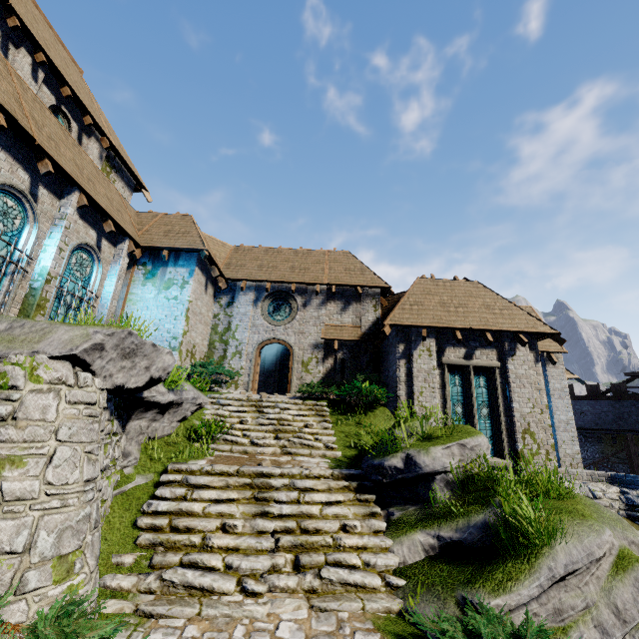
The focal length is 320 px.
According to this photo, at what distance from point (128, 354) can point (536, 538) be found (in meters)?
7.71

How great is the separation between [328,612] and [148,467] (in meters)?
5.10

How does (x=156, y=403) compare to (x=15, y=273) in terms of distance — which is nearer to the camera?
(x=156, y=403)

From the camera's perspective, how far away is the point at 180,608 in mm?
4617

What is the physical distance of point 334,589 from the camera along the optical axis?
17.4 ft

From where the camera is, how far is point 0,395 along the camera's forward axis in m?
4.22

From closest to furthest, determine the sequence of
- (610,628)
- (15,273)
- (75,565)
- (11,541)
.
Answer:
(11,541) < (75,565) < (610,628) < (15,273)

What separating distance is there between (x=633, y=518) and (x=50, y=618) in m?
17.2

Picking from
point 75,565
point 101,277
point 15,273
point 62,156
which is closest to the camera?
point 75,565

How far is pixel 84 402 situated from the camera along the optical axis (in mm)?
4754

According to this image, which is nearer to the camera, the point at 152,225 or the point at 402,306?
the point at 402,306

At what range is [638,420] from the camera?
92.2 feet

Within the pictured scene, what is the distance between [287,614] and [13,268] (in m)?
11.0

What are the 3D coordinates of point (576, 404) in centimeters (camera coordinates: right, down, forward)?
(2501, 830, 3108)

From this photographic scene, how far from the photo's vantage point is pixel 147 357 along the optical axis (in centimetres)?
632

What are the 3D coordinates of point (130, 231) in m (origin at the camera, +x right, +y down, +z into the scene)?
(-8.31, -3.88, 14.03)

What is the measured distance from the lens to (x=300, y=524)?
638cm

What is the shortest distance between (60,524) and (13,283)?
8.09 metres

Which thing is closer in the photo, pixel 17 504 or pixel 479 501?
pixel 17 504

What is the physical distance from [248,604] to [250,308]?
13233 millimetres

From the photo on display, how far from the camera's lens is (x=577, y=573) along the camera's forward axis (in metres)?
4.90

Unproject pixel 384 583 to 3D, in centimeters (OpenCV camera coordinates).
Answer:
(113, 456, 552)

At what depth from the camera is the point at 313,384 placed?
14.9 meters
